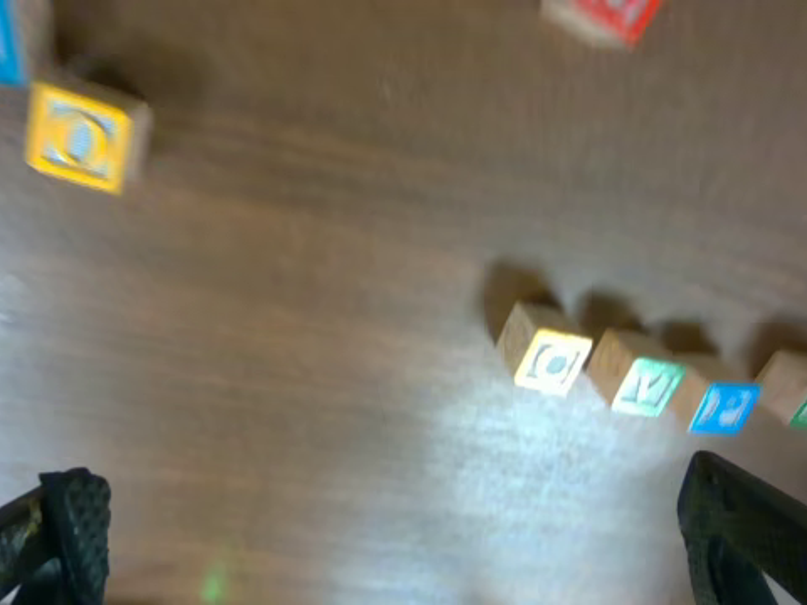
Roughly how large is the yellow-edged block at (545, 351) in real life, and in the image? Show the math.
Real size ≈ 4.1 cm
Endpoints: (501, 333), (582, 366)
Apparent size = √((582 - 501)² + (366 - 333)²) = 87 px
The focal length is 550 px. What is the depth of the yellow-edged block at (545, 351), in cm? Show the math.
Depth = focal length × real size / apparent size = 550 × 4.1 / 87 = 25.9 cm
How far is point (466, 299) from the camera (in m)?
0.275
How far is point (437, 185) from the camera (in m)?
0.249
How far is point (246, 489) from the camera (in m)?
0.315
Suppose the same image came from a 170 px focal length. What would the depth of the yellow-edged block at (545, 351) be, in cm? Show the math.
Depth = focal length × real size / apparent size = 170 × 4.1 / 87 = 8.0 cm
